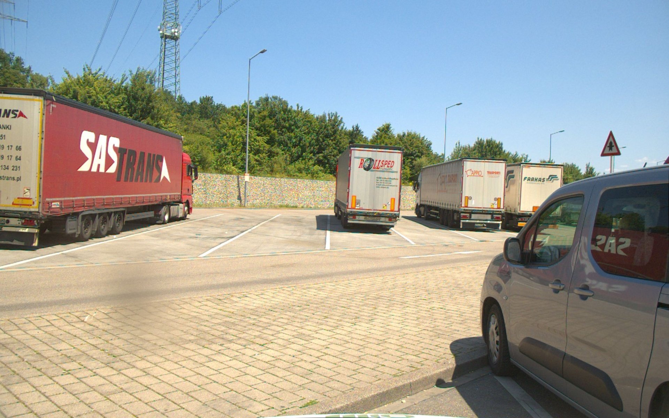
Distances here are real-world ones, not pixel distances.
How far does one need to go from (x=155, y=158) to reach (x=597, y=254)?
22290 mm

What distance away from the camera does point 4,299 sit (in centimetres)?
819

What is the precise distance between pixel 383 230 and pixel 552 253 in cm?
2449

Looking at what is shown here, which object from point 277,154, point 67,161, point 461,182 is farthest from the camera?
point 277,154

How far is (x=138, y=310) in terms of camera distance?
6.88 metres

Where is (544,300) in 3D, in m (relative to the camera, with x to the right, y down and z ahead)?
(1.53, 0.67, 4.20)

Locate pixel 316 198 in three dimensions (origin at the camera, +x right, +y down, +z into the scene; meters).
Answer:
(-2.27, -0.65, 54.75)

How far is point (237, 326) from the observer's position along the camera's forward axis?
6.32 metres

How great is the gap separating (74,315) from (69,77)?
4268 cm

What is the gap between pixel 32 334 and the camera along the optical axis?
5.66m

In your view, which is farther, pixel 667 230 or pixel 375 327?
pixel 375 327

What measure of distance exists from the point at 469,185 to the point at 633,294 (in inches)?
1163

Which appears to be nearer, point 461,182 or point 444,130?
point 461,182

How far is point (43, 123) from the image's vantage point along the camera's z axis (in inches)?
580

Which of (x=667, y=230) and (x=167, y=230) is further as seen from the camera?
(x=167, y=230)

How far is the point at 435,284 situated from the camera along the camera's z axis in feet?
32.3

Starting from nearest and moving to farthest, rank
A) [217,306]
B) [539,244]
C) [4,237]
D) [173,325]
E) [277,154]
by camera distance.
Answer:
[539,244]
[173,325]
[217,306]
[4,237]
[277,154]

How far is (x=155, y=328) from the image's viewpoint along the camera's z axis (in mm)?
6069

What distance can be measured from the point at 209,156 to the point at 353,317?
43.6 metres

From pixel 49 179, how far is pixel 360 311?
1125 cm

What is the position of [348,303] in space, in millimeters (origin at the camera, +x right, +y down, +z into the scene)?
(115, 1307, 7882)

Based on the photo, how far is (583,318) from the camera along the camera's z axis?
368 cm

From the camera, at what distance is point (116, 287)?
9.59 metres
